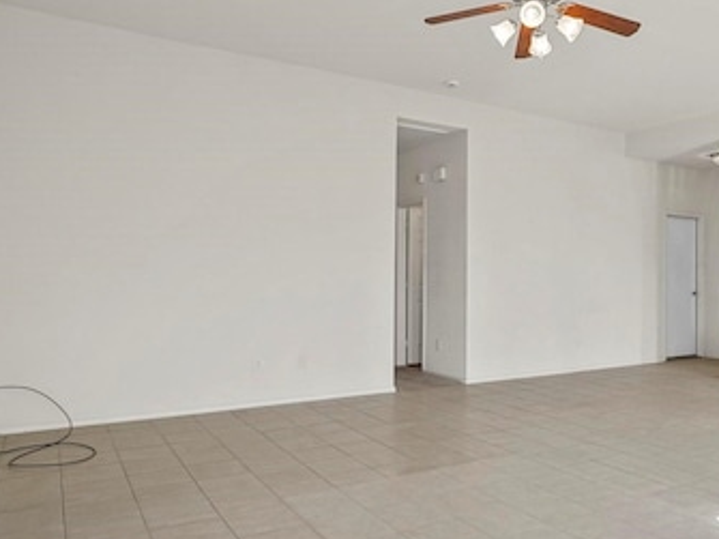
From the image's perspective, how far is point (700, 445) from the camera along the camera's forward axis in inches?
148

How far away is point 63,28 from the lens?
16.2 ft

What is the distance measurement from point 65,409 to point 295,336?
1.75 metres

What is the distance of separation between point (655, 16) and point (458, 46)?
1.53 meters

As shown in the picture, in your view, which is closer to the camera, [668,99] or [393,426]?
[393,426]

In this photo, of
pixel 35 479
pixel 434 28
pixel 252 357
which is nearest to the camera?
pixel 35 479

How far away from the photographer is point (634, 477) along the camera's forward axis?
323cm

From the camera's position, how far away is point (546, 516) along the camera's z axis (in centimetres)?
278

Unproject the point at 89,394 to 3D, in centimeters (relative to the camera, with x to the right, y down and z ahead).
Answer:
(-193, 92, 495)

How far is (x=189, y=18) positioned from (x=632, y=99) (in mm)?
4267

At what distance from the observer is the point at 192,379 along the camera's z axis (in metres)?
5.24

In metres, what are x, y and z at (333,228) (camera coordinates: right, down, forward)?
(-0.20, -0.38, 5.76)

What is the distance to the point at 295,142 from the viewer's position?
5.61 meters

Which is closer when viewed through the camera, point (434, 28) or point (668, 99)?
point (434, 28)

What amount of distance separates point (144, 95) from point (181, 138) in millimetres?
399

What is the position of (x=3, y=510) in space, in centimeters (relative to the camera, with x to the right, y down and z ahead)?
(-165, 115, 328)

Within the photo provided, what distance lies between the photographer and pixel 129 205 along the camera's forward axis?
16.6 feet

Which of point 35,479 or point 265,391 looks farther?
point 265,391

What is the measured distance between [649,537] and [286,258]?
3.83 m

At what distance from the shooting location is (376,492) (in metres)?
3.23

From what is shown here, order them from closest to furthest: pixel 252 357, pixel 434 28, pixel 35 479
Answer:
pixel 35 479 → pixel 434 28 → pixel 252 357

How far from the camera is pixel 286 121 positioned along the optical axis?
220 inches

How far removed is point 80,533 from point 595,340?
5.91 meters
